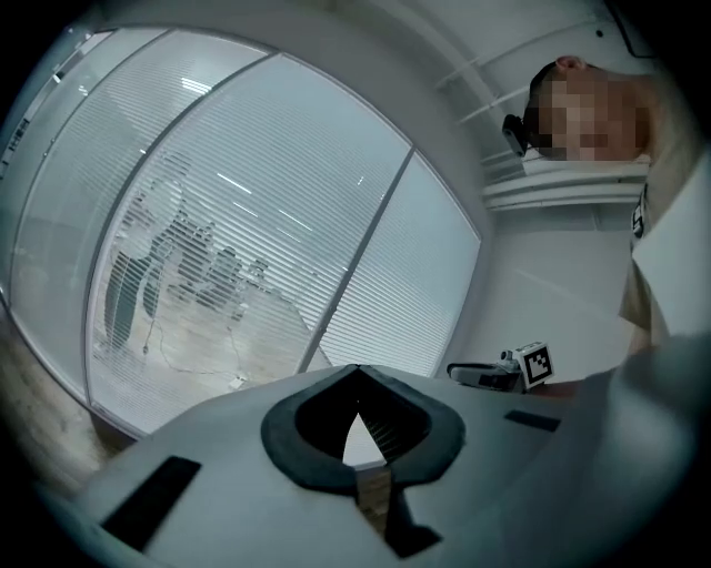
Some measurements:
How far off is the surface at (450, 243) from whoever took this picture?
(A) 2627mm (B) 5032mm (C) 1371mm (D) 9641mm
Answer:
C
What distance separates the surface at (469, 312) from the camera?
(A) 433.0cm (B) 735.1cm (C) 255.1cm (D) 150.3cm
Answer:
D
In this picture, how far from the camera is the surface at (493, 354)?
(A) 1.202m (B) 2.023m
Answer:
A
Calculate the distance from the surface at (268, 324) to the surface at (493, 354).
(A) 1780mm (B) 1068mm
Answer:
A
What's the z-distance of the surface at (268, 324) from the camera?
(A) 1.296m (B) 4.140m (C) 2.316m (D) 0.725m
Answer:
D
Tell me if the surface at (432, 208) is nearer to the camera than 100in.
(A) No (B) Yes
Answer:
B
